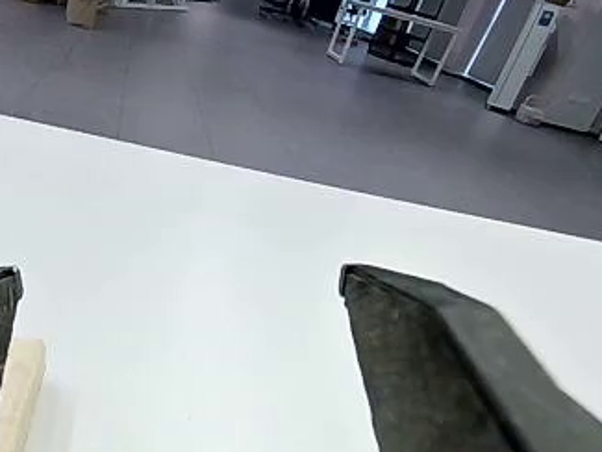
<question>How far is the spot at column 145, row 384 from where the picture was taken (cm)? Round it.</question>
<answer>I'd say 22 cm.</answer>
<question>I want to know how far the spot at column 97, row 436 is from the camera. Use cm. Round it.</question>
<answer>Approximately 19 cm.</answer>
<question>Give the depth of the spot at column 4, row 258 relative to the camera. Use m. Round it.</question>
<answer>0.25 m or so.</answer>
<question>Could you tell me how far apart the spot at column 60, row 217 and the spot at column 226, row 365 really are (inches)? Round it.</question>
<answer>About 5 in apart.</answer>
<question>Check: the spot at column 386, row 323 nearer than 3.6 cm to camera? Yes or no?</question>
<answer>no</answer>
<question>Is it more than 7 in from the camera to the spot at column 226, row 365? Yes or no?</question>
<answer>yes</answer>
